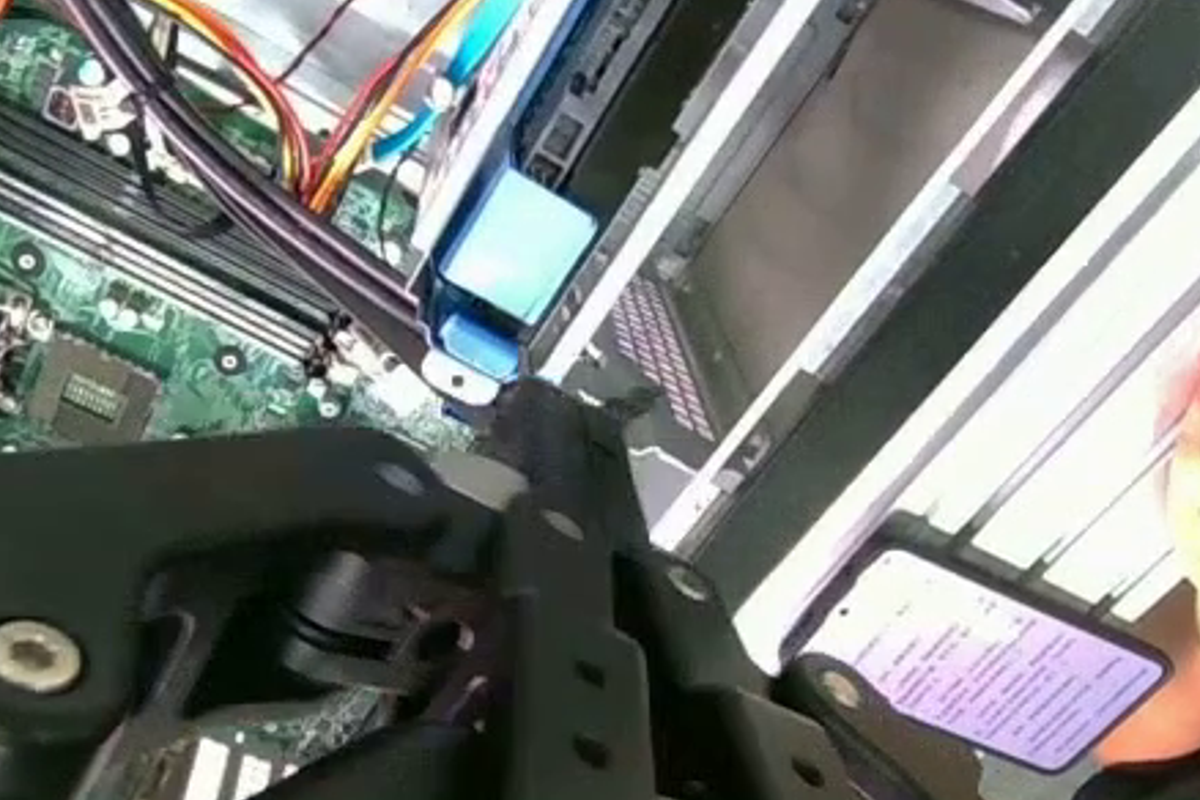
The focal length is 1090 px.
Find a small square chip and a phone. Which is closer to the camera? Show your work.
Small square chip: at (94, 398), depth ≈ 39.5 cm
Phone: at (1012, 678), depth ≈ 47.5 cm
Compare the depths: 39.5 < 47.5
Answer: small square chip
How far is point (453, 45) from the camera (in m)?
0.280
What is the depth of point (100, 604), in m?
0.077
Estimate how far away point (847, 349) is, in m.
0.218
